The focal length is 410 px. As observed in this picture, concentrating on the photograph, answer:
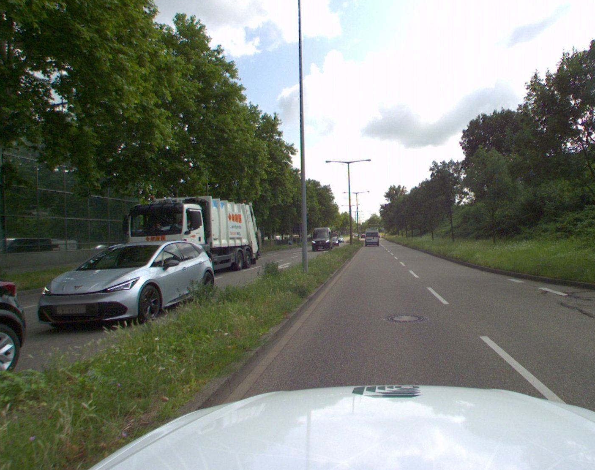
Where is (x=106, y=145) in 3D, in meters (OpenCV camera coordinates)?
(-10.02, -4.85, 24.93)

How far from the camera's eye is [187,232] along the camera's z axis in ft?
59.0

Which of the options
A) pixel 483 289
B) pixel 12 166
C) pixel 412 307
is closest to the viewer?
pixel 412 307

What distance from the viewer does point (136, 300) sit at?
9.20 meters

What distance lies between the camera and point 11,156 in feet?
63.4

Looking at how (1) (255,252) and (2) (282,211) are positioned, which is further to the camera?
(2) (282,211)

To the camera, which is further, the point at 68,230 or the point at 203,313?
the point at 68,230

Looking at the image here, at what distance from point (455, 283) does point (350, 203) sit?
36.5 metres

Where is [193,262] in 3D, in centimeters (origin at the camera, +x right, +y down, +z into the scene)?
(-230, 63, 1034)

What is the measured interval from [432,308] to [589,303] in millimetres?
3547

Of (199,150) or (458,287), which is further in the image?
(199,150)

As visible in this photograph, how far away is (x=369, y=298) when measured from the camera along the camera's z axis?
33.0 feet

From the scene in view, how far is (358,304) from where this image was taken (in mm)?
9145

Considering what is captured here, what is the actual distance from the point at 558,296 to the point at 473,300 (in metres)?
2.25

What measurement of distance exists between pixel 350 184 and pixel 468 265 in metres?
30.2

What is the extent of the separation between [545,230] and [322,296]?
69.6 feet

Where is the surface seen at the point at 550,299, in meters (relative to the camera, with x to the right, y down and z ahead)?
(5.96, 1.51, 8.69)

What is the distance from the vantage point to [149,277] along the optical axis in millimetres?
9251

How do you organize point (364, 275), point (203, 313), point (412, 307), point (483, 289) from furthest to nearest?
1. point (364, 275)
2. point (483, 289)
3. point (412, 307)
4. point (203, 313)

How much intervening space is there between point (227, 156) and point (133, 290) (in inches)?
863

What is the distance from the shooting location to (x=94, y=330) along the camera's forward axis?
6722mm

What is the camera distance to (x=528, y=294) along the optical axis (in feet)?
31.0

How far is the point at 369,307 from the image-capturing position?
8.81 metres
